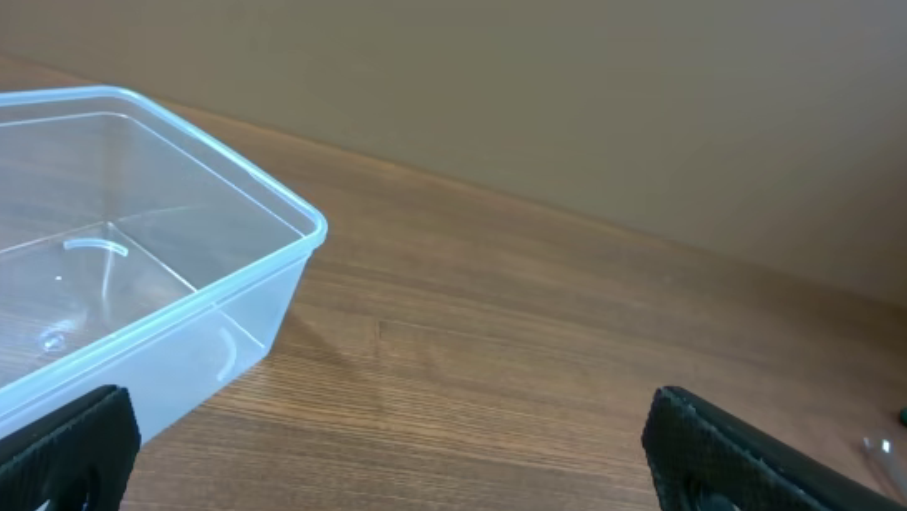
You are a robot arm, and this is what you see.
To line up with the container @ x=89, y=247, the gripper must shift left.
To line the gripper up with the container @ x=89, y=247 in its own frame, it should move 20.0 cm to the left and 9.8 cm down.
